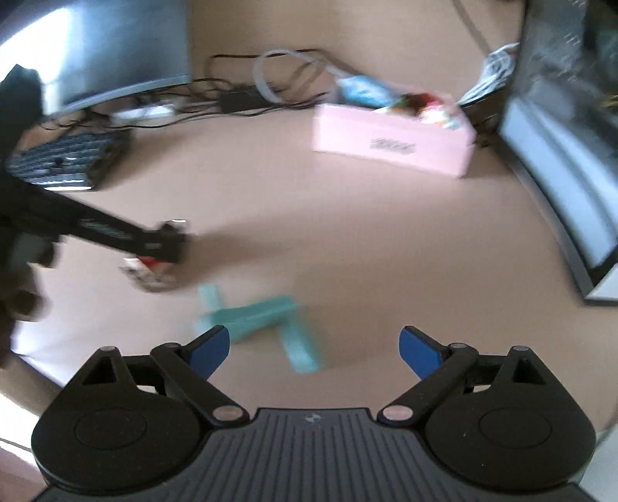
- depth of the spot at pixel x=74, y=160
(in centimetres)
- 36.9 centimetres
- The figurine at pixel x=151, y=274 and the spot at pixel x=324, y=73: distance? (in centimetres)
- 46.0 centimetres
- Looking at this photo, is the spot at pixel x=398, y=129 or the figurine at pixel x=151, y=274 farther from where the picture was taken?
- the spot at pixel x=398, y=129
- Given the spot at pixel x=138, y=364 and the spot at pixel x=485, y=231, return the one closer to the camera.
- the spot at pixel x=138, y=364
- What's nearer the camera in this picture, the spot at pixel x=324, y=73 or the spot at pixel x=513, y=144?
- the spot at pixel x=513, y=144
